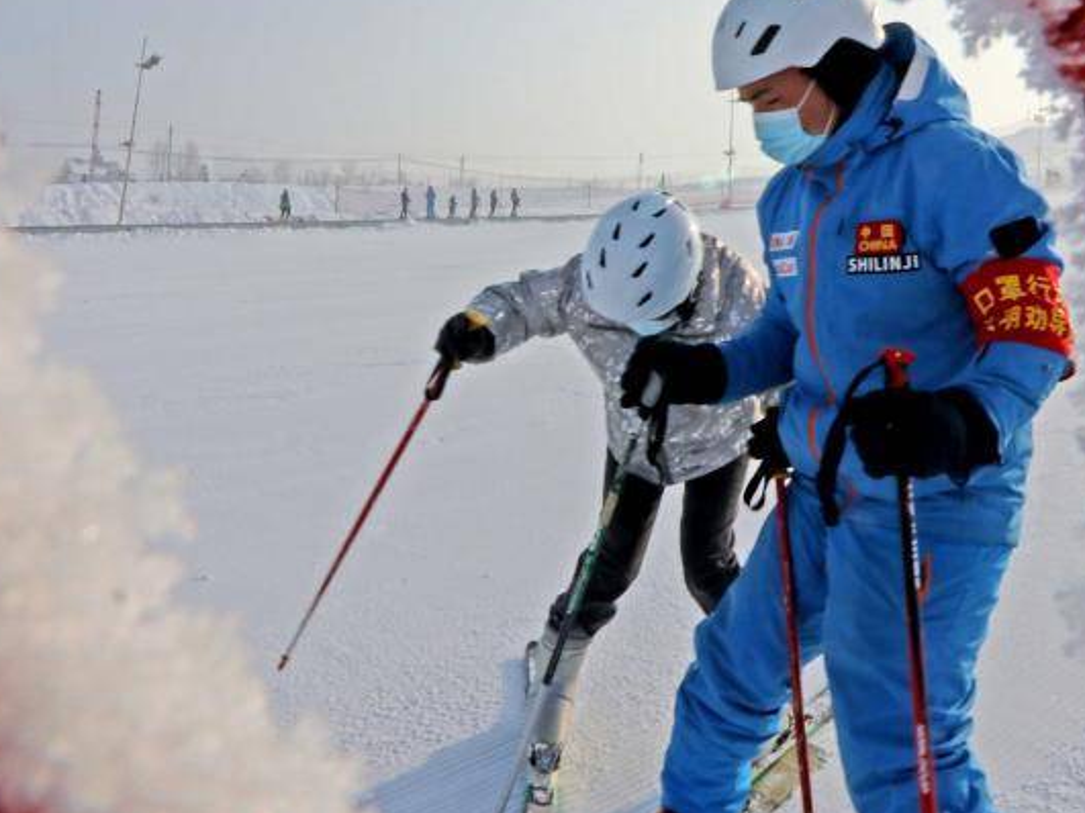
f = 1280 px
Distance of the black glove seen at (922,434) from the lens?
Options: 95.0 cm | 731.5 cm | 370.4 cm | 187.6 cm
187.6 cm
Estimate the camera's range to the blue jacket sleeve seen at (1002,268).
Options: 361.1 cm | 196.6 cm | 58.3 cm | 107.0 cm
196.6 cm
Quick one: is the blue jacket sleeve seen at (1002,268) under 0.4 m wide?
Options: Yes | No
Yes
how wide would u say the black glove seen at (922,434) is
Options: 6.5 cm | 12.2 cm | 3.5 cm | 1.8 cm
12.2 cm
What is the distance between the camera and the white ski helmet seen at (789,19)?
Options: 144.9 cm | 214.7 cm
214.7 cm
